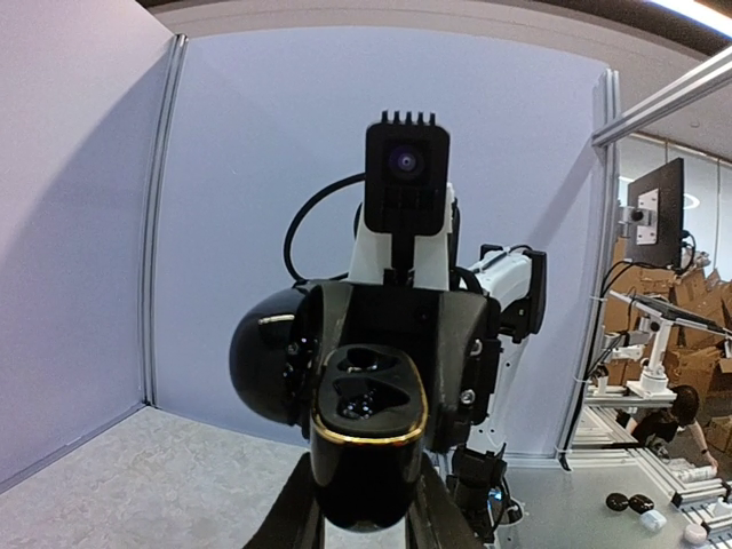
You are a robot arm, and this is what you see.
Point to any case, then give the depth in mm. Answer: (368, 440), 63 millimeters
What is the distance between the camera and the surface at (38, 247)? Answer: approx. 521 millimeters
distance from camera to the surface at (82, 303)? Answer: approx. 650 millimeters
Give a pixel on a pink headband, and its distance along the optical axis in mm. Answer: I can't see the pink headband here.
